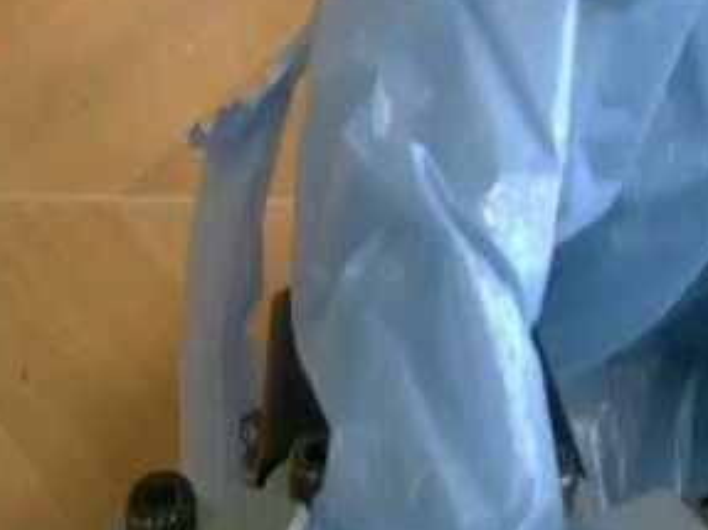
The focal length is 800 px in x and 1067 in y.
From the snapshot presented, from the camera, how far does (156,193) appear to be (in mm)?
561

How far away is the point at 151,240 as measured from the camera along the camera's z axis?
543 millimetres

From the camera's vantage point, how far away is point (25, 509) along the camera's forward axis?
17.67 inches

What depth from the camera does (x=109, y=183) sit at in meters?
0.56

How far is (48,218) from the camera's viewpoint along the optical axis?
538mm

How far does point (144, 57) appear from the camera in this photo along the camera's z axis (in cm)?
61.6

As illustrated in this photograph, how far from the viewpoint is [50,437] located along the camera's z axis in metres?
0.47

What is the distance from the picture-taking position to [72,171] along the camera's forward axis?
1.832 feet

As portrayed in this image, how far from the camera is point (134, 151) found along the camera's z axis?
574mm
